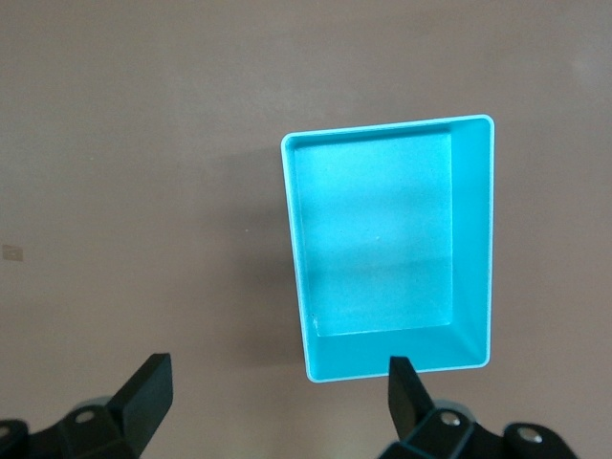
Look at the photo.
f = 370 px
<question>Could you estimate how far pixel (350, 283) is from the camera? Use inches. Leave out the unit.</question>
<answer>22</answer>
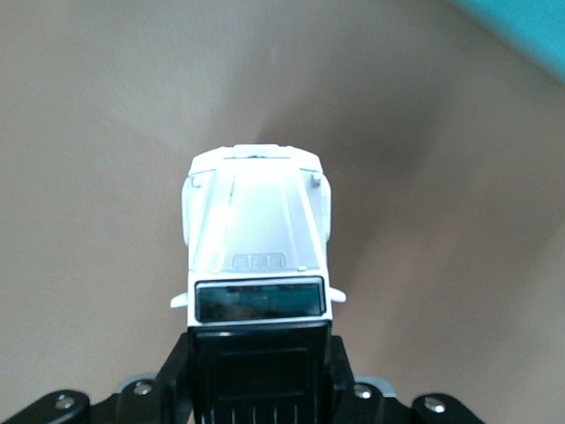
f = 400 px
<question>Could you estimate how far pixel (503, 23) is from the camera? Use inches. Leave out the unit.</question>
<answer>9</answer>
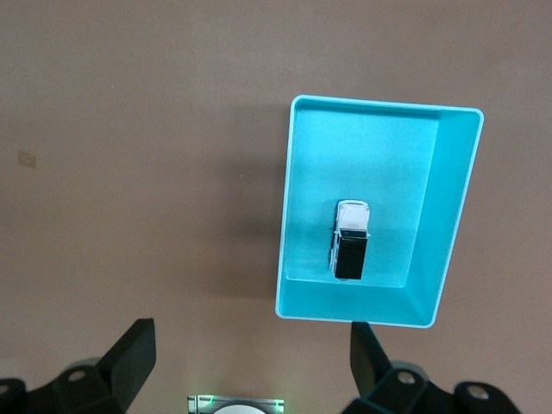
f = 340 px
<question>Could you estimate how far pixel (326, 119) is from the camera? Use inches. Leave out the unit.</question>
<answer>20</answer>
